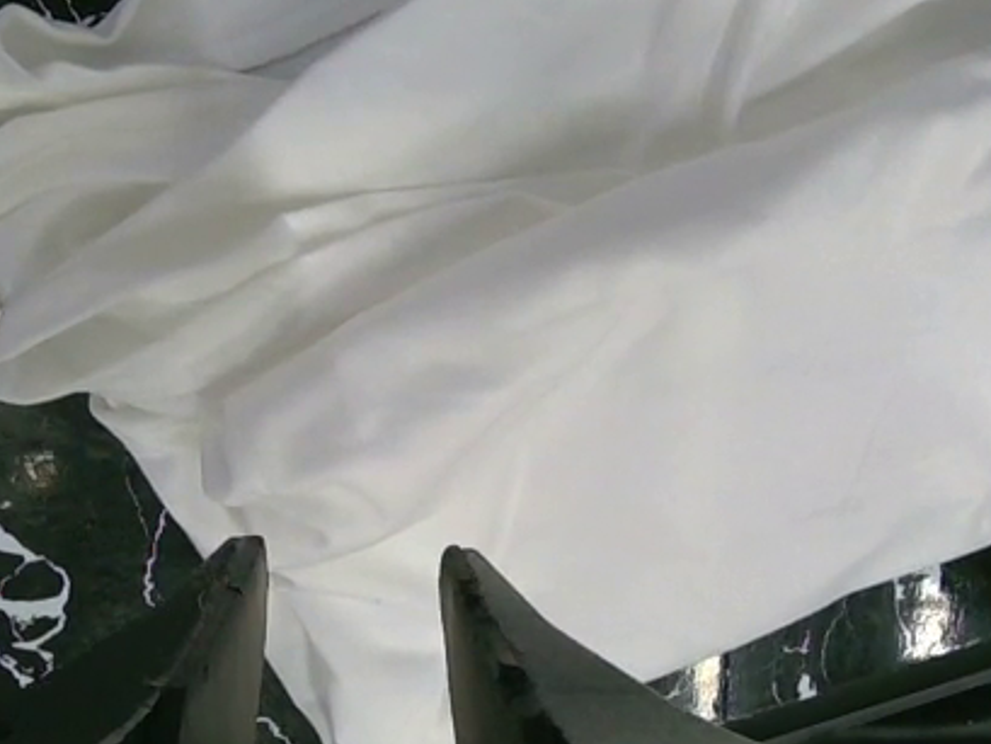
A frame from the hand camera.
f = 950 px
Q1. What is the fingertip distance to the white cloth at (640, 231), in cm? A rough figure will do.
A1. 9 centimetres

